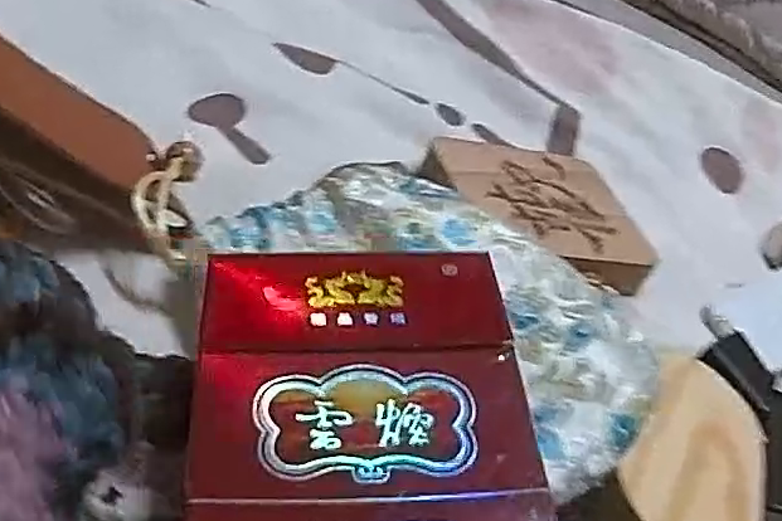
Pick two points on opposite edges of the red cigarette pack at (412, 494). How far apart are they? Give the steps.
True span ≈ 5.0 cm
Endpoints: (187, 494), (549, 494)
Span in pixels = 549 − 187 = 362 px
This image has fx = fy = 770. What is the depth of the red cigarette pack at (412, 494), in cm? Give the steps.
Distance = focal length × true span / span in pixels = 770 × 5.0 / 362 = 10.6 cm
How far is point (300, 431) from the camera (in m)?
0.107
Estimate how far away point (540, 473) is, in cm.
10.7
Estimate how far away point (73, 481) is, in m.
0.096
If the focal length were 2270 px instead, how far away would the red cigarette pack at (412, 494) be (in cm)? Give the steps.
Distance = focal length × true span / span in pixels = 2270 × 5.0 / 362 = 31.4 cm
